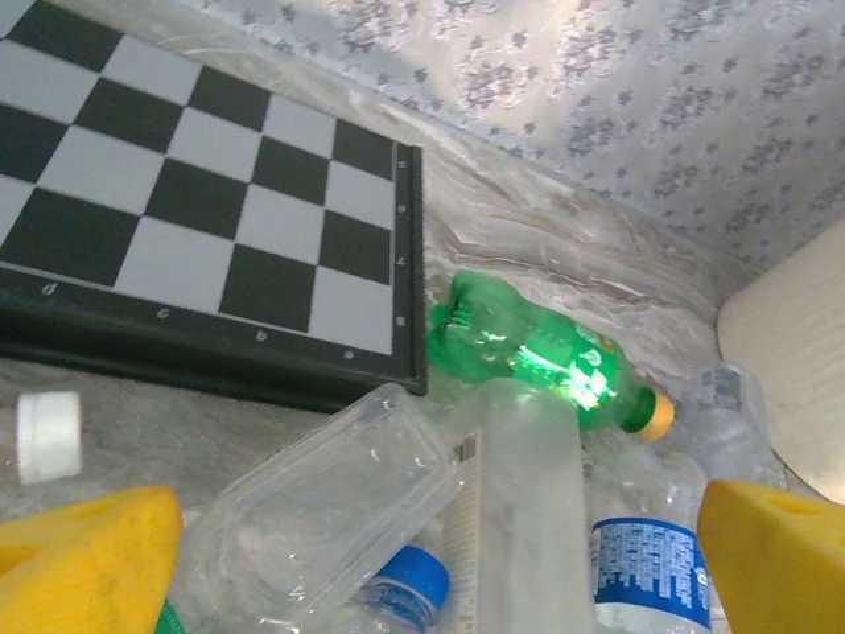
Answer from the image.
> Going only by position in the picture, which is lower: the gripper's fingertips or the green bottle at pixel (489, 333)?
the gripper's fingertips
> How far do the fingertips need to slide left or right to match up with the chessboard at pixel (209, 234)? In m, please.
left 0.104
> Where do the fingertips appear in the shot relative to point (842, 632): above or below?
above
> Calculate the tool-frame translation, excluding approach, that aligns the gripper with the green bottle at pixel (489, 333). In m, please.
right 0.029; down 0.055
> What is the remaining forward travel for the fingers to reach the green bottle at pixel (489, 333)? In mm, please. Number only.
177
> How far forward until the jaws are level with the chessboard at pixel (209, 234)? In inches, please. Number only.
6.3
